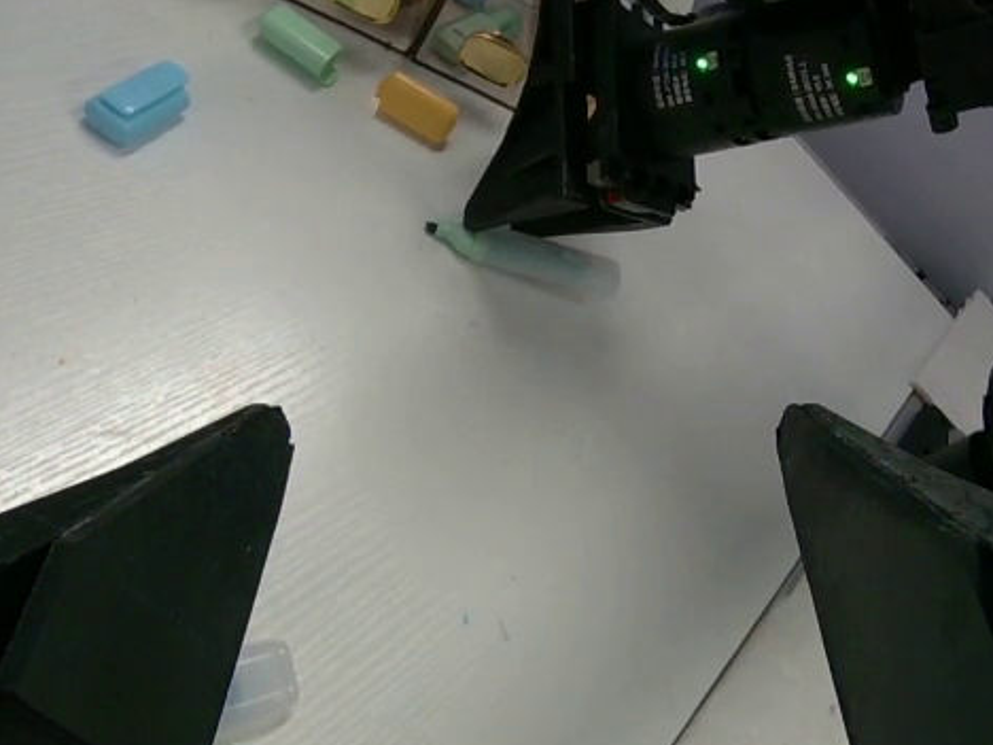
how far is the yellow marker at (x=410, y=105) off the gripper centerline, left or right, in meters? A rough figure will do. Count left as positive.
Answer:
0.07
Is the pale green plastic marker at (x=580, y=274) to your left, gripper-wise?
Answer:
no
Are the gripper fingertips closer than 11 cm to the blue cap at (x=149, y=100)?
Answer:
no
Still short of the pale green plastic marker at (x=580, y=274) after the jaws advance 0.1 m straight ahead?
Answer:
yes
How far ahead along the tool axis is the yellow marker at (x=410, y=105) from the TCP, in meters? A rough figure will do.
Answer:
0.29
